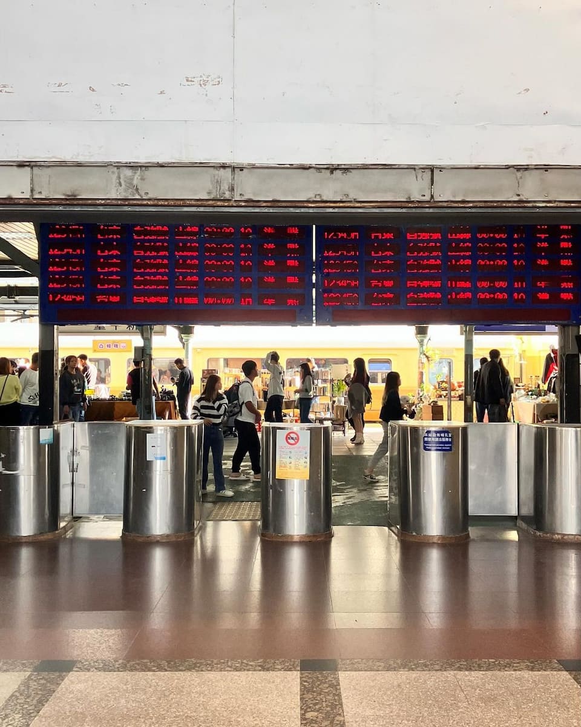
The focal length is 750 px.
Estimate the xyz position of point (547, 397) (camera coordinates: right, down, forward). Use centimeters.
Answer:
(524, 70, 1520)

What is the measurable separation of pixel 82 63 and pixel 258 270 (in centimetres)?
245

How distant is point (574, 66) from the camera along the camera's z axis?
6.11 metres

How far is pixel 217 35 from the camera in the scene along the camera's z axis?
6.04m

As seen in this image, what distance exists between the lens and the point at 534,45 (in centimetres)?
609

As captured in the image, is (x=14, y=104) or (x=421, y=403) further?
(x=421, y=403)

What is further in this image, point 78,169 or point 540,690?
point 78,169

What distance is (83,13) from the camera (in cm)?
604

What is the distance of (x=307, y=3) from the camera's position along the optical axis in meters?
6.05

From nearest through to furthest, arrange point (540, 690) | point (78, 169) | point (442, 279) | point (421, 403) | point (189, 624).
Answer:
point (540, 690), point (189, 624), point (78, 169), point (442, 279), point (421, 403)

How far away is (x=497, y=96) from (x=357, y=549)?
405 centimetres

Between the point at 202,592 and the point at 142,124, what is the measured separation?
12.1 ft

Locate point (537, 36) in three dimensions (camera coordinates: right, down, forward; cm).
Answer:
(202, -267, 609)

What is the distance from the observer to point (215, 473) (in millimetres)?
9305

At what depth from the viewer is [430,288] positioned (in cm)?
745

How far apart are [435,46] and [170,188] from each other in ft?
8.05

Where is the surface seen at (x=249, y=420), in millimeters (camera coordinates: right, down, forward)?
(-565, 771, 10156)

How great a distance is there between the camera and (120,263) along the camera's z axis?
24.2 feet

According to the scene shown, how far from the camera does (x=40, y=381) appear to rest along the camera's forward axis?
7.90m

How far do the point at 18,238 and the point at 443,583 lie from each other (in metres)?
9.50

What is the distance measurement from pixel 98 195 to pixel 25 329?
57.3ft

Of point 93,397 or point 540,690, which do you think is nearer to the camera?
point 540,690

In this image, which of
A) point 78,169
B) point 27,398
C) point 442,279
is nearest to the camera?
point 78,169
